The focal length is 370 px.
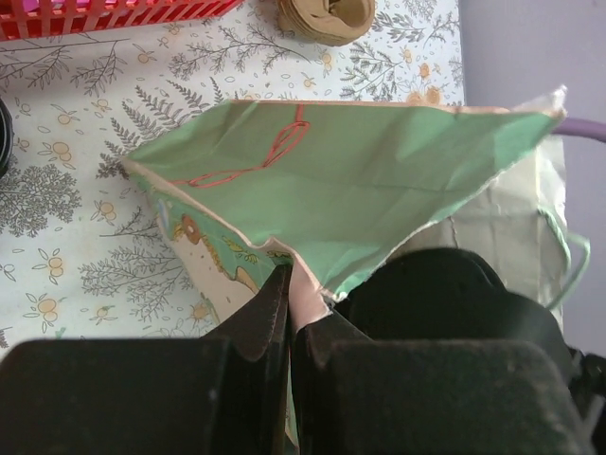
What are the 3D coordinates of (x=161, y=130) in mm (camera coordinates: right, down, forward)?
(-126, -94, 346)

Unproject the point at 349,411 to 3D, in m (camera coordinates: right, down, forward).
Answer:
(0.004, 0.015, 0.030)

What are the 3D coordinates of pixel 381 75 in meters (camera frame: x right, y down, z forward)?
(0.111, -0.202, 0.480)

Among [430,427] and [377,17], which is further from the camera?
[377,17]

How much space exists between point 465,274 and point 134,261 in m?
0.30

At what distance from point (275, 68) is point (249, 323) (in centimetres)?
37.1

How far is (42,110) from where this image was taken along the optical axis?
11.72 inches

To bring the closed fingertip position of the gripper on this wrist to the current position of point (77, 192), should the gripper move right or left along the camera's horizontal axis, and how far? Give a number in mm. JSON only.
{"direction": "left", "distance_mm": 185}

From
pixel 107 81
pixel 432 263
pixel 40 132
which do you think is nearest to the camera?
pixel 432 263

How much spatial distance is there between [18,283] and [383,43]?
480 mm

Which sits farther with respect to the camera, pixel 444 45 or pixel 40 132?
pixel 444 45

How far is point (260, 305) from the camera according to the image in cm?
10.0

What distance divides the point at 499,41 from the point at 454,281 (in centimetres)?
57.1

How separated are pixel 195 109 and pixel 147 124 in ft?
0.16

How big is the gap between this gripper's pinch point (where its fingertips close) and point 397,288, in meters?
0.04

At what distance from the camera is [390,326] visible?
0.458 ft

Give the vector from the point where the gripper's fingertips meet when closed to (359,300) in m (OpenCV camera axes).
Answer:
(0.028, 0.011, 0.005)

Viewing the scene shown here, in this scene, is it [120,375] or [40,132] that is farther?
[40,132]

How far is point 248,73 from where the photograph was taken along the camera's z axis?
38.6 cm

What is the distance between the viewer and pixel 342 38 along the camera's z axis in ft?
1.22

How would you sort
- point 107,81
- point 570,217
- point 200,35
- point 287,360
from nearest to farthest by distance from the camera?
point 287,360 → point 107,81 → point 200,35 → point 570,217

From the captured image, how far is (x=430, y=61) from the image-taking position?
1.728 ft

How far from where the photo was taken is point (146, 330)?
35.2 centimetres

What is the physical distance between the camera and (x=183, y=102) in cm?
35.5

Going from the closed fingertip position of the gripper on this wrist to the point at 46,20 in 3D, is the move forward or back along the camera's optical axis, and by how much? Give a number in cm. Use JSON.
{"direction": "forward", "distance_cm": 10.0}

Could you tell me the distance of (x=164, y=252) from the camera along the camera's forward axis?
0.35 m

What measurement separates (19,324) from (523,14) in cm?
70.3
